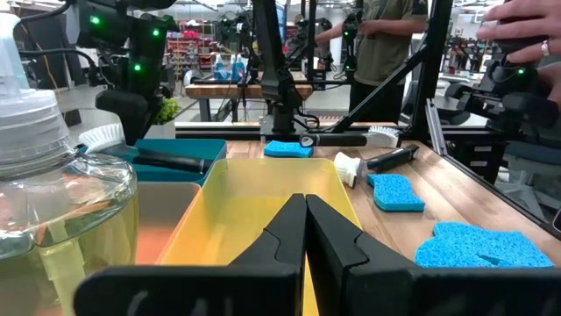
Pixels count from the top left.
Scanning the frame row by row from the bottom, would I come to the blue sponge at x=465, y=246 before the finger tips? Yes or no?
Yes
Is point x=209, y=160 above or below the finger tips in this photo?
Above
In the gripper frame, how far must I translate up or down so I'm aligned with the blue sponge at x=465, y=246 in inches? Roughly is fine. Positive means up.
-7
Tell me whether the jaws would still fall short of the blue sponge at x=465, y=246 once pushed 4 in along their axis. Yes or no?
Yes
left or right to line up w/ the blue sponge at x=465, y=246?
right
